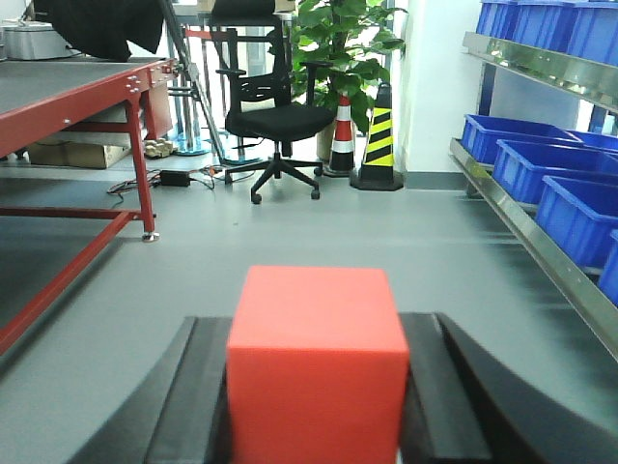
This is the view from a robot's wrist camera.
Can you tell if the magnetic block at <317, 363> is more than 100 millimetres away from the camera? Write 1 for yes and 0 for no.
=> 0
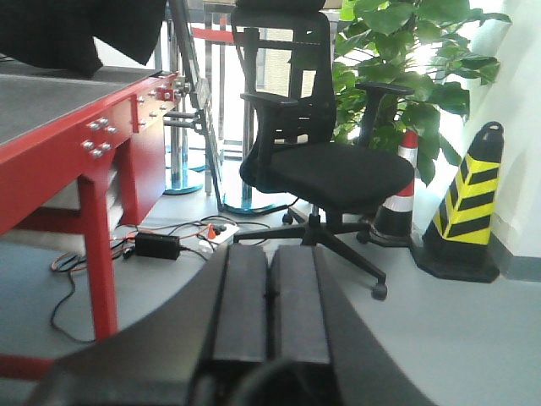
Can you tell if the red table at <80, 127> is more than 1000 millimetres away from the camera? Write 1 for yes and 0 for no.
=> 0
